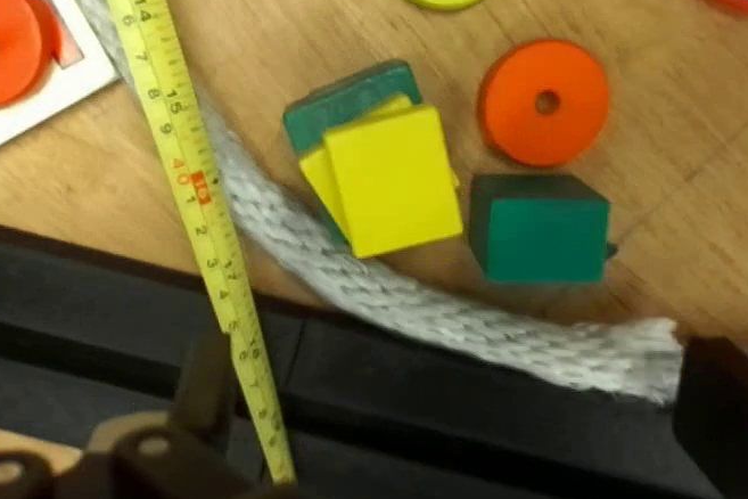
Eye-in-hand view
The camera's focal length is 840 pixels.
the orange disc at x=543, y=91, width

3.7 centimeters

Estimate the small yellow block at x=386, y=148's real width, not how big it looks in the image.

2.9 centimeters

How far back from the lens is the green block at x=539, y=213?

22.7 centimeters

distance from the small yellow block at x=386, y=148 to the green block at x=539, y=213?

4.8 centimeters

